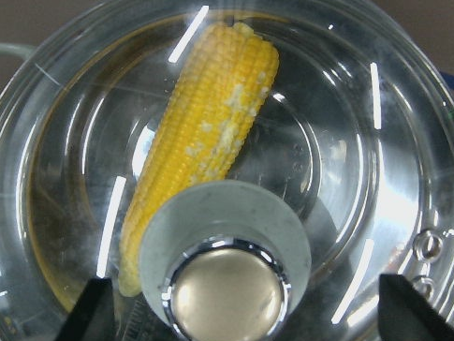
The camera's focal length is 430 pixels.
to reach the lid @ (357, 140) do the jaws go right? True or false?
True.
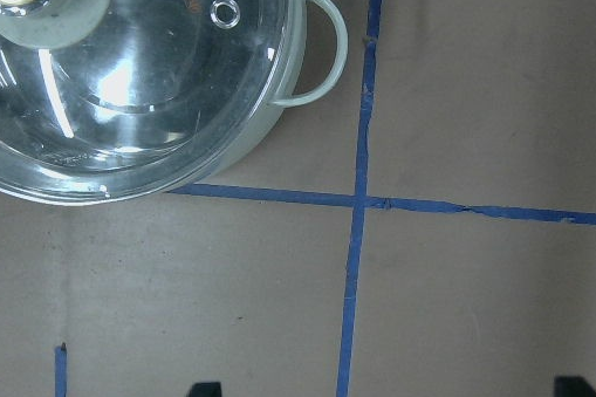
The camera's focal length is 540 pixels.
to reach the lid @ (143, 107) do the jaws go right? True or false?
False.
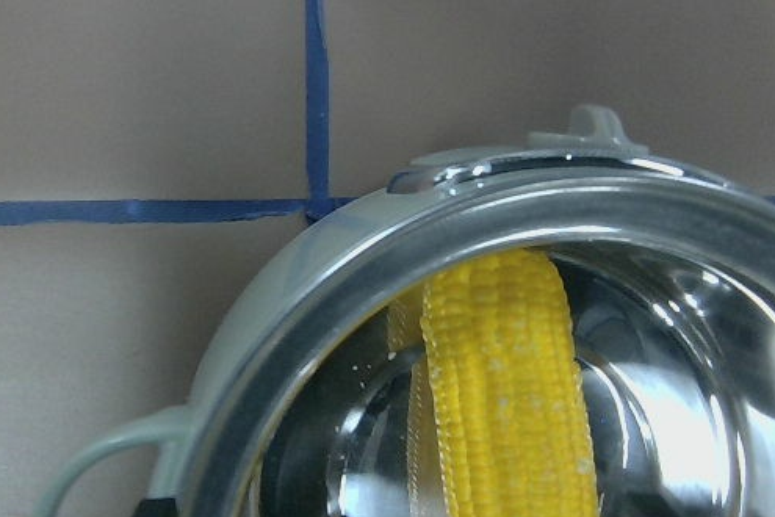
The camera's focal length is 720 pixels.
to reach the corn @ (515, 453) do the jaws go right? True or false?
True.
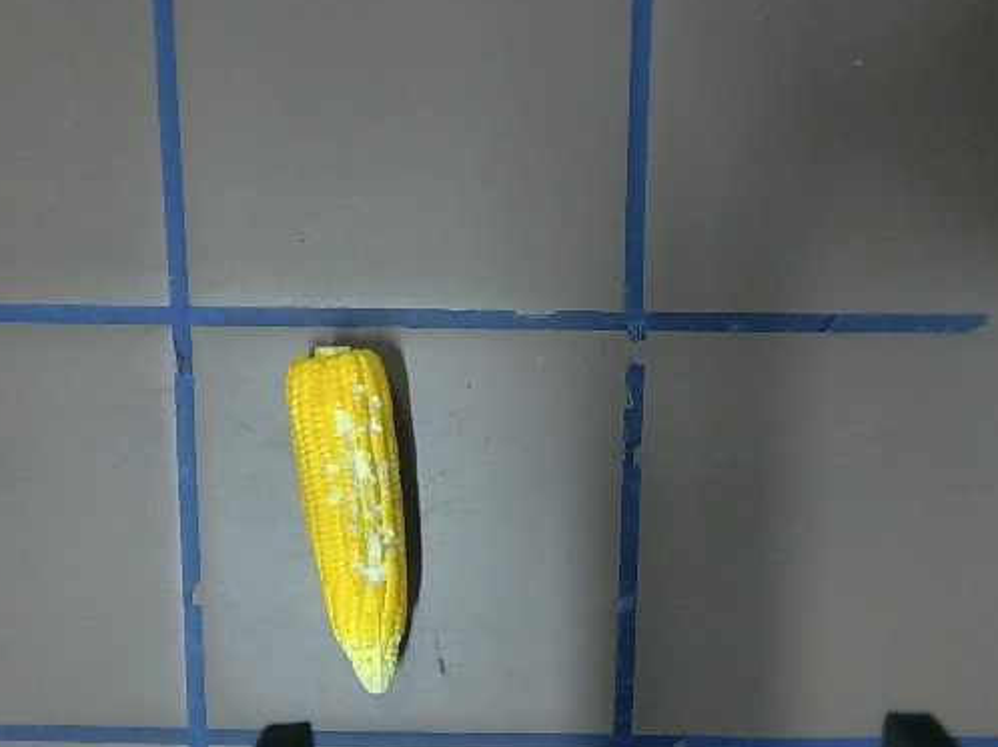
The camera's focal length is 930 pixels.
to reach the corn @ (337, 389) do the jaws go right? True or false?
False.
